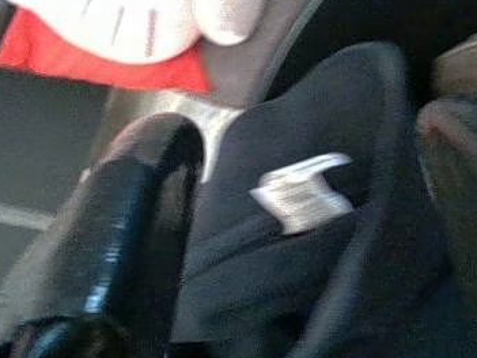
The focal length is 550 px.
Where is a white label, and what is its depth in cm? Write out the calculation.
Location: (295, 192)
Edges: (296, 164), (317, 226)
Size in pixels = sqrt((317 - 296)**2 + (226 - 164)**2) = 65 px
True size ~ 2.7 cm
Distance from the camera = focal length * true size / size in pixels = 550 * 2.7 / 65 = 22.8 cm
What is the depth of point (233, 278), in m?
0.211
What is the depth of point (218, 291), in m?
0.211
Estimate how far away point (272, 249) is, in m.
0.212
